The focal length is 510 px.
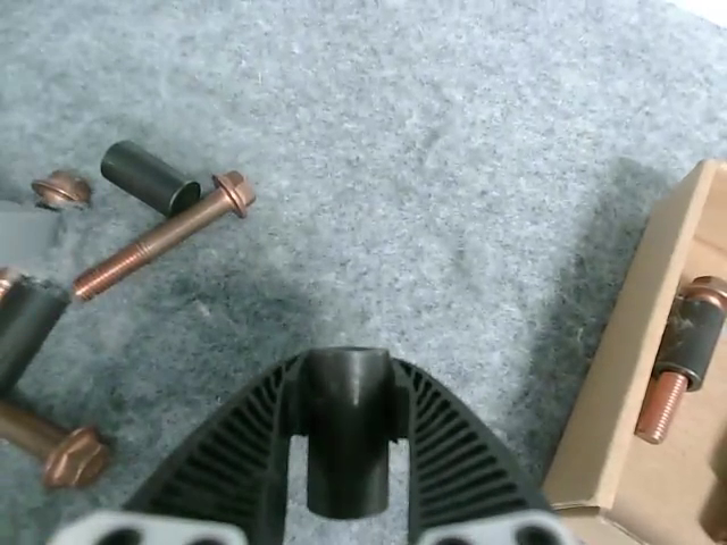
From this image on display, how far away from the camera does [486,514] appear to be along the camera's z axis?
8.0cm

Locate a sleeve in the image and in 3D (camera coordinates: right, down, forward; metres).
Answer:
(347, 443), at (-0.007, 0.037, 0.112)

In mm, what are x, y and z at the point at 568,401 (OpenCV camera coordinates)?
(72, 49, 194)

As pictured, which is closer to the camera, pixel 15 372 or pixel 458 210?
pixel 15 372

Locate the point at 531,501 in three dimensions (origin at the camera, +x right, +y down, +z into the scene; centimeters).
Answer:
(2.4, 3.6, 8.2)

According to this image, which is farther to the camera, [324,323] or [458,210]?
[458,210]

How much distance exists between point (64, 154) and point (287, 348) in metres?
0.12

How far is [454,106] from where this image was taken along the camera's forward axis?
10.02 inches

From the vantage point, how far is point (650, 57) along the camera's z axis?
0.971 ft

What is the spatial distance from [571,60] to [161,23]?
0.705 ft

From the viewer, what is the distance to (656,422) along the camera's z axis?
0.18 m

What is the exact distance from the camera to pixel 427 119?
9.75 inches

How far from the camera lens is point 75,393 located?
0.17m

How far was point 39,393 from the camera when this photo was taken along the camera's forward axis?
0.553ft

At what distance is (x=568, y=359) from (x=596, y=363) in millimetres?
10

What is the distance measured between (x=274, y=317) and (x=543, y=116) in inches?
6.73

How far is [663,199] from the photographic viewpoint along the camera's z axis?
0.23 metres

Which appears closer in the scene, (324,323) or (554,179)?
(324,323)
